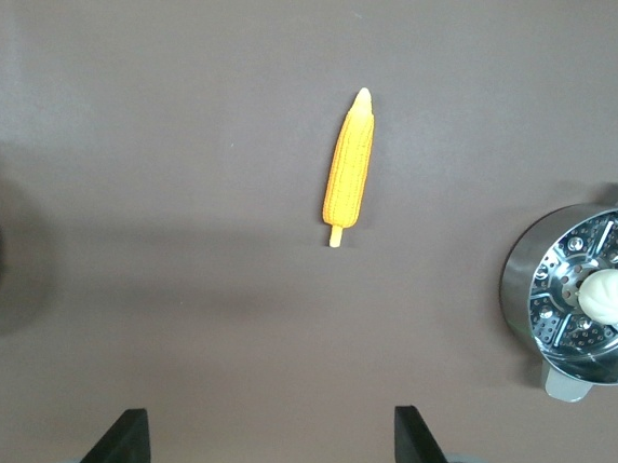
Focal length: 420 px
The estimated length of the corn @ column 339, row 209 is 8 inches.
The corn @ column 339, row 209 measures 2 inches across.
The scene depth at the corn @ column 339, row 209 is 21 inches.
